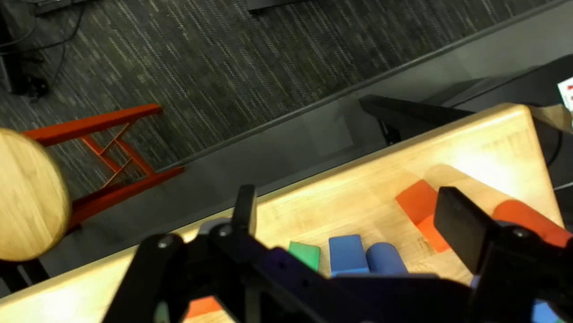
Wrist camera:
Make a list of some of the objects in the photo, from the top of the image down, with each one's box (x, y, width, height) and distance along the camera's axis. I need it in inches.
wooden stool: [0, 105, 184, 159], 31.4 in
orange block: [396, 180, 41, 45], 13.1 in
orange block: [492, 200, 81, 47], 13.5 in
blue cube: [329, 235, 41, 42], 13.7 in
blue cylinder: [366, 243, 42, 32], 13.9 in

